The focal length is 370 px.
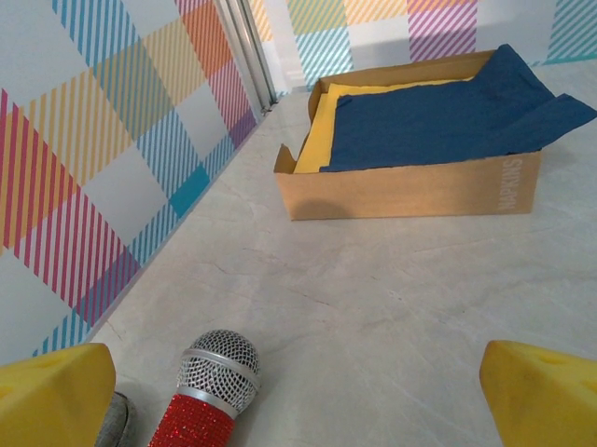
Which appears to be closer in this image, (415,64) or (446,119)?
(446,119)

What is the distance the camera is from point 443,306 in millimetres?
247

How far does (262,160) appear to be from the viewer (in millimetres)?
465

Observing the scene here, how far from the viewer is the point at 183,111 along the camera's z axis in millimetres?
500

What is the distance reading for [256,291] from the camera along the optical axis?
11.92 inches

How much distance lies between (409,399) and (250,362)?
9.4cm

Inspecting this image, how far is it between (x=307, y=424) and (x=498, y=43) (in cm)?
53.4

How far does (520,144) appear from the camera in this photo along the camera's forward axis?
0.27m

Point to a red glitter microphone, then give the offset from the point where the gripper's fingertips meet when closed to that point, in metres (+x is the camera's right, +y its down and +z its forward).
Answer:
(213, 396), offset (-0.044, 0.058, 0.105)

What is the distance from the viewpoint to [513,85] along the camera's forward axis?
339 mm

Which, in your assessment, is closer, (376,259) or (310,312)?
(310,312)

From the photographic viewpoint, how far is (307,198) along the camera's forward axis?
33.1cm

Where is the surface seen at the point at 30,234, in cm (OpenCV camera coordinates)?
(-23.7, 0.9, 32.6)

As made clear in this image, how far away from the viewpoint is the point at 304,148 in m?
0.40

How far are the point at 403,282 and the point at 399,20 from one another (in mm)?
421

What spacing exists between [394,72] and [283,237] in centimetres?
25.3

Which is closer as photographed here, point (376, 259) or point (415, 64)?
point (376, 259)

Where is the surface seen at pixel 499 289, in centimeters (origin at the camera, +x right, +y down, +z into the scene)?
(13.9, 4.4, 24.6)
